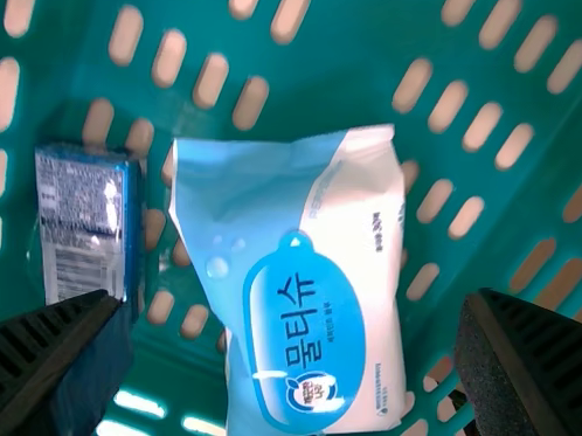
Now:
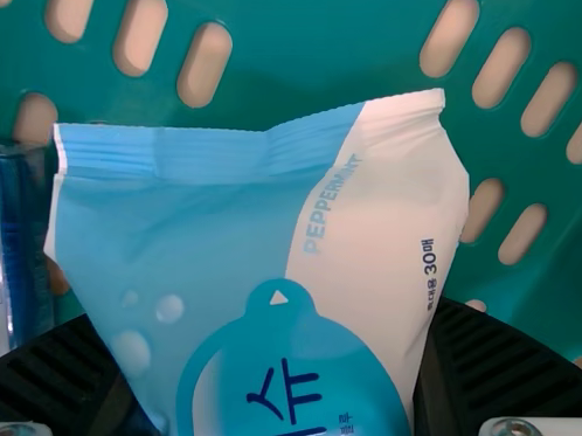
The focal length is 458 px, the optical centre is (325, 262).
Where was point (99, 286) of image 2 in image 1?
[197, 243]
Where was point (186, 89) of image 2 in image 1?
[237, 118]
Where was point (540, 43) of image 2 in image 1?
[475, 90]
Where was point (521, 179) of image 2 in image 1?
[463, 180]
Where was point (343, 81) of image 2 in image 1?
[341, 113]
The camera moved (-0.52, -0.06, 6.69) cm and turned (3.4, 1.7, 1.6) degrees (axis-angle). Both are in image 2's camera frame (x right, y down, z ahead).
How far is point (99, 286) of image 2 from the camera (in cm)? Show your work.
In image 1: (197, 243)
Lens distortion: small
Corrected for the turn = (197, 243) rotated by (-3.4, -1.7, -1.6) degrees = (182, 274)
Disparity in x = 182 - 99 = 83 px
Pixels from centre = 182 - 325 = -143 px
Depth = (focal length * move right - pixels from centre * move ahead) / disparity = (458 * (-0.52) - (-143) * 6.69) / 83 = (-238.16 - (-956.67)) / 83 = 718.51 / 83 = 8.7 cm
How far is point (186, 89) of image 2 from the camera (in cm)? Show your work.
In image 1: (237, 118)
Lens distortion: small
Corrected for the turn = (237, 118) rotated by (-3.4, -1.7, -1.6) degrees = (221, 149)
Disparity in y = 149 - 89 = 60 px
Pixels from centre = 149 - 262 = -113 px
Depth = (focal length * move down - pixels from centre * move ahead) / disparity = (458 * (-0.06) - (-113) * 6.69) / 60 = (-27.48 - (-755.97)) / 60 = 728.49 / 60 = 12.1 cm
